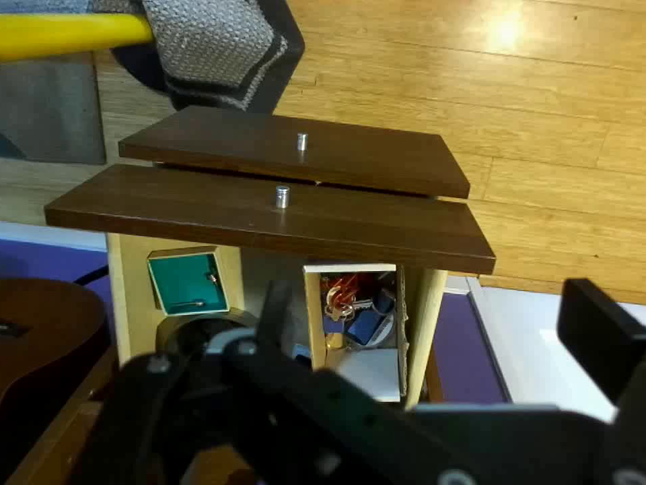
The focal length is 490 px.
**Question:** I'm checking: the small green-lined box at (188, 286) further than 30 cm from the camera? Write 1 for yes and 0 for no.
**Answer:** 1

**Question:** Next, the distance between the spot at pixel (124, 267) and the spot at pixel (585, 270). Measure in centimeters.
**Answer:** Approximately 149.4 cm

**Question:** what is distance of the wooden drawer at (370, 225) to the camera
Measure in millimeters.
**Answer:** Approximately 405 mm

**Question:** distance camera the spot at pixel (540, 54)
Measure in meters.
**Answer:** Approximately 1.304 m

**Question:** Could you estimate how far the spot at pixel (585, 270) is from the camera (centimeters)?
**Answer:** Approximately 155.0 cm

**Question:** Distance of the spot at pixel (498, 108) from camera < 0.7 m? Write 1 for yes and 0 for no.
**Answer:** 0

